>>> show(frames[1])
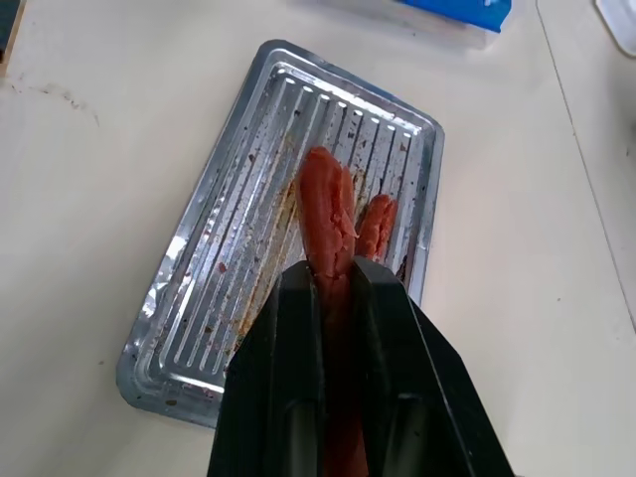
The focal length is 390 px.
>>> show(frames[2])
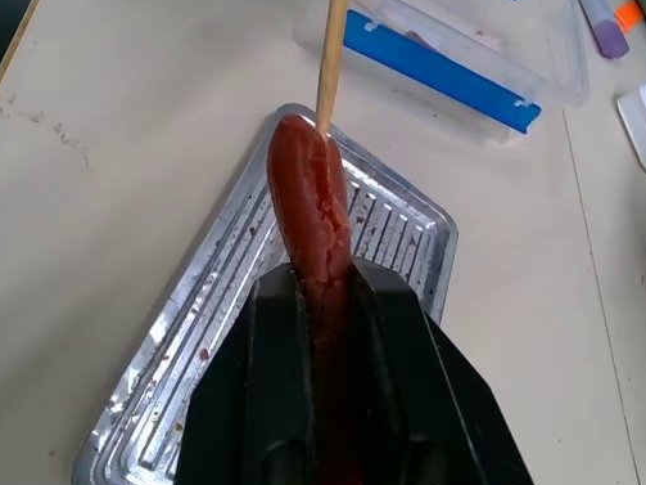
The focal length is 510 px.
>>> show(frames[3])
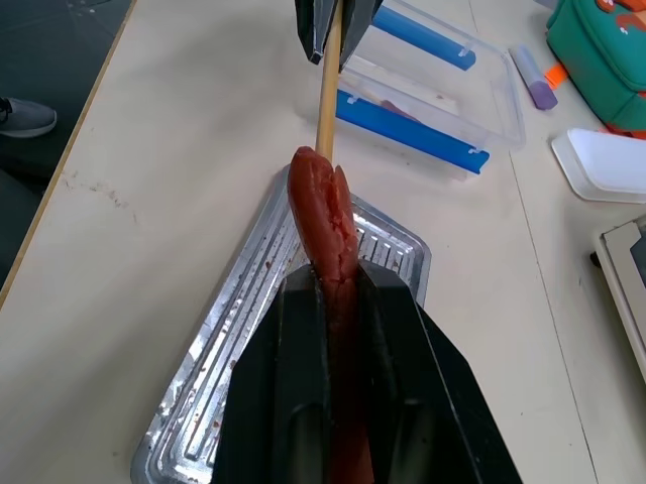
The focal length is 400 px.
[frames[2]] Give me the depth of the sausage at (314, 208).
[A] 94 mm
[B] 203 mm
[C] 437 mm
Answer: A
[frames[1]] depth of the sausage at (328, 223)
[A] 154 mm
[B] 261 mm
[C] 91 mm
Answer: C
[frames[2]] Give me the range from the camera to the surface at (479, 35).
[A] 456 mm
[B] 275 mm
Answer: A
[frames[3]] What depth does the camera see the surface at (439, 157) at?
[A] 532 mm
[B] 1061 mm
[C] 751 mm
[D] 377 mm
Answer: D
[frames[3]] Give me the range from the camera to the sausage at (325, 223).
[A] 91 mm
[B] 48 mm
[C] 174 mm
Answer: A
